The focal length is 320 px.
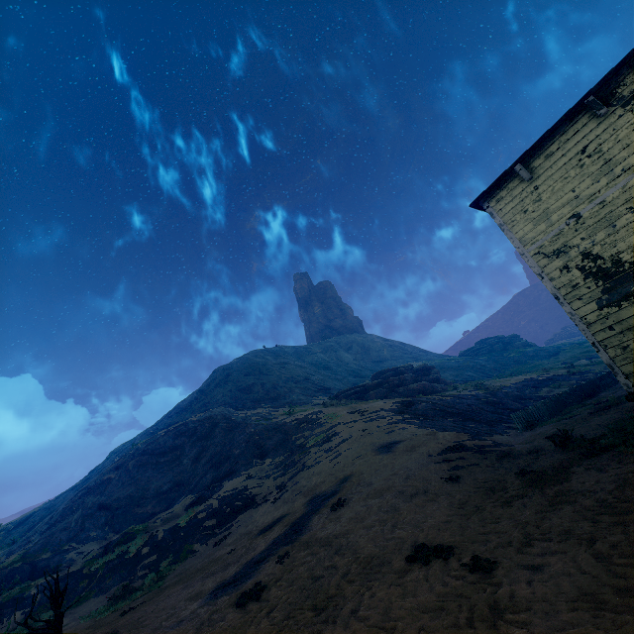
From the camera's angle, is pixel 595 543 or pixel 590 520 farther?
pixel 590 520

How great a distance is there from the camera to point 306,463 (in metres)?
17.3

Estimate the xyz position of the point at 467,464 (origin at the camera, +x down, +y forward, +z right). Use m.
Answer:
(4.82, 10.38, 4.92)

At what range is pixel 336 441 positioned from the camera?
17984mm

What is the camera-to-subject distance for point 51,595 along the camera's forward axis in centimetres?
720

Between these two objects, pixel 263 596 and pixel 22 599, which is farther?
pixel 22 599

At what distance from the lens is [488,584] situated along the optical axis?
3945 mm

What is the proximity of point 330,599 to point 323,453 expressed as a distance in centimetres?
1254

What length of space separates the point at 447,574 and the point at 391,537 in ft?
7.65

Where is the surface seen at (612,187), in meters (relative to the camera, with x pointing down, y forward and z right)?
(-2.89, 7.10, 6.62)

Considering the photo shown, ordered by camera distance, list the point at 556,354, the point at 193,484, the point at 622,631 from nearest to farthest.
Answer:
1. the point at 622,631
2. the point at 193,484
3. the point at 556,354

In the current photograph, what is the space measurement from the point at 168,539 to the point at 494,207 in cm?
2064

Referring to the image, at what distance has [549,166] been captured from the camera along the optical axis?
8055mm

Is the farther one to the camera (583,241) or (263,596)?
(583,241)

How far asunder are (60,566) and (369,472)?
63.9 ft

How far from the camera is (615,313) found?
714 cm

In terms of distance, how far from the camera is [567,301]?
7.85 metres

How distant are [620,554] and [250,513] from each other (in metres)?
15.1

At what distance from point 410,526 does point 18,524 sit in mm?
48018

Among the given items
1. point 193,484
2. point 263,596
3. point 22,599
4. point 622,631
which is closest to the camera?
point 622,631

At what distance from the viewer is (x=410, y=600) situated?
13.5 ft

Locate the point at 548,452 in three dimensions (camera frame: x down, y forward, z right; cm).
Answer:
(420, 984, 718)

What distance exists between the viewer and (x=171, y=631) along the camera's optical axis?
6.52 m
